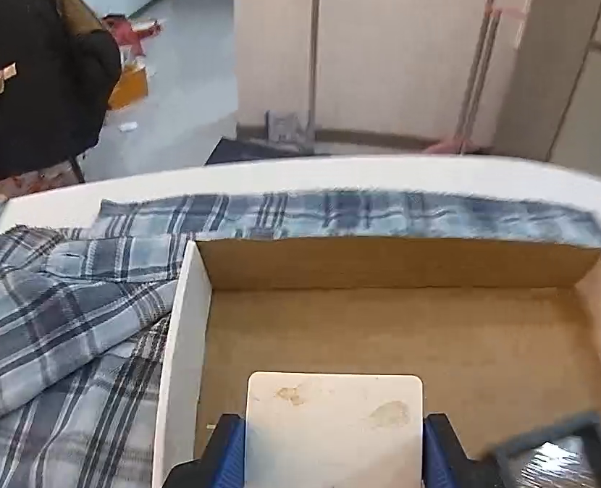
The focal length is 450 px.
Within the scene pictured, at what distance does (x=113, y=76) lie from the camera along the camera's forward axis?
1.14 m

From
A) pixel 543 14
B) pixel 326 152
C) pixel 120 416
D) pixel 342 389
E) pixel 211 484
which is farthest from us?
pixel 326 152

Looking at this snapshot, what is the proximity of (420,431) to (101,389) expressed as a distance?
162 mm

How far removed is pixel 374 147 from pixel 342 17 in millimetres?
503

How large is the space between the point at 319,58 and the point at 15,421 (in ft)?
4.64

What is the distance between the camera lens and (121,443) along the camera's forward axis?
0.19 meters

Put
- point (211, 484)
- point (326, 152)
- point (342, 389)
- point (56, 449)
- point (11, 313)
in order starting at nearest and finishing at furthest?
1. point (211, 484)
2. point (342, 389)
3. point (56, 449)
4. point (11, 313)
5. point (326, 152)

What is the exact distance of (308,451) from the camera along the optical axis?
10.8 cm

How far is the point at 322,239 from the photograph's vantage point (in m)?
0.22

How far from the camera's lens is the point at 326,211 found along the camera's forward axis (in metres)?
0.30

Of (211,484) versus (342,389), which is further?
(342,389)

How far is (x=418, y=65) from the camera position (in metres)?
1.37

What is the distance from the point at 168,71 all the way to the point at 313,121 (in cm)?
115.5

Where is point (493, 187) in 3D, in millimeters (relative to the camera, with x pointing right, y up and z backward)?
(152, 49, -330)

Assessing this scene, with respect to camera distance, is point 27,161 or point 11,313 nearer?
point 11,313

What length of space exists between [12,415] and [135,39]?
8.403 ft

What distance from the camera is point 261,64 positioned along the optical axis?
56.99 inches

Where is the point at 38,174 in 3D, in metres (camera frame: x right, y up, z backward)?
(-1.016, 0.301, -1.508)

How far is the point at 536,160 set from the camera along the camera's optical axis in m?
1.15

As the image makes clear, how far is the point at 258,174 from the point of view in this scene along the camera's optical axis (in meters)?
0.33

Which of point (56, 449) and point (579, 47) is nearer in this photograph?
point (56, 449)

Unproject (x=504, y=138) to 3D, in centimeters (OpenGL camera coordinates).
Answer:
(70.7, 39.3, -143.2)
